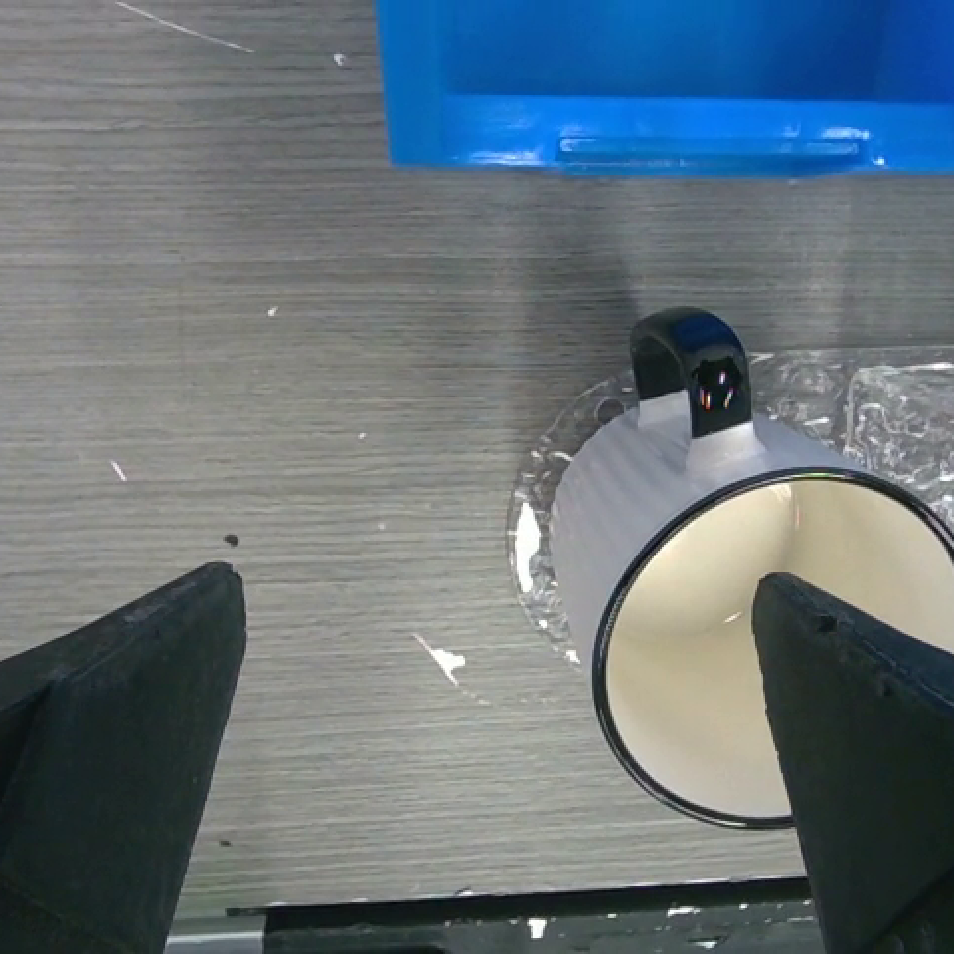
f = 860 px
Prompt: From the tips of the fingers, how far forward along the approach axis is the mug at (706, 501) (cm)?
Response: 2.8 cm ahead.

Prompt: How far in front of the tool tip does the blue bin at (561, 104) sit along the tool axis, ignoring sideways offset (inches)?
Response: Roughly 4.3 in.

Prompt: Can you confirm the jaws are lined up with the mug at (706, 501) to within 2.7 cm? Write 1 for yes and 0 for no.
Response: 0

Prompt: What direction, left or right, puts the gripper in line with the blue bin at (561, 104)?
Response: Pretty sure it's right.

